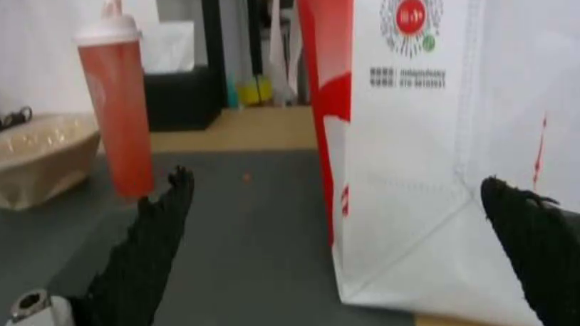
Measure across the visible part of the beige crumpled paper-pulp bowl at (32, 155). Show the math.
True size ≈ 12.9 cm
Endpoints: (20, 125), (51, 199)
Size in the image = √((51 − 20)² + (199 − 125)²) = 80 px
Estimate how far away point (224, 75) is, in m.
1.053
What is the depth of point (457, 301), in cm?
30.5
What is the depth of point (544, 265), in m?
0.094
